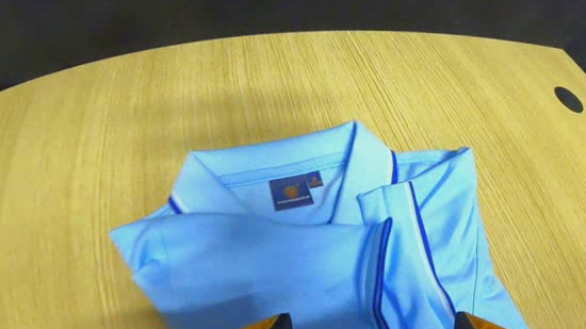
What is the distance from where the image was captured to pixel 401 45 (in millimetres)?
360

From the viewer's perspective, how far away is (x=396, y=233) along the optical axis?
0.208 metres

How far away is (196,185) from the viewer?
0.233 meters

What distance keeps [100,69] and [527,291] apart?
466 millimetres

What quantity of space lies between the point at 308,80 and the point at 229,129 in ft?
0.311

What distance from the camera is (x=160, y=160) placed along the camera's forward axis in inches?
10.22

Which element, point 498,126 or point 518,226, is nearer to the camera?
point 518,226

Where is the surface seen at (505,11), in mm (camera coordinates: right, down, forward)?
(261, -240, 342)

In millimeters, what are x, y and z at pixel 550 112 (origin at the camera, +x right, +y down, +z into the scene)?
(304, -80, 322)

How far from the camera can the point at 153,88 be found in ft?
0.994

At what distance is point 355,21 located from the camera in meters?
0.354

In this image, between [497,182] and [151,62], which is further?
[151,62]

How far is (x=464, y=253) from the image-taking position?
205mm

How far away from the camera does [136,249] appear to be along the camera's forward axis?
0.196 metres

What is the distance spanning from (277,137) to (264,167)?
4.1cm

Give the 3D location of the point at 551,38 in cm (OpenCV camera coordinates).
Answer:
(39.5, -24.7, 39.8)

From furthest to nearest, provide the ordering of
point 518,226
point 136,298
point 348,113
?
point 348,113 > point 518,226 > point 136,298

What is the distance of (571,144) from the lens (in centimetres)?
29.4

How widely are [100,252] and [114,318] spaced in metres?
0.053

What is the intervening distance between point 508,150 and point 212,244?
0.277 meters

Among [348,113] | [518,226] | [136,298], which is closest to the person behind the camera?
[136,298]

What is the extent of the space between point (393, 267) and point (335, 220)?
52 millimetres

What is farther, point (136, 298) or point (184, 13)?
point (184, 13)
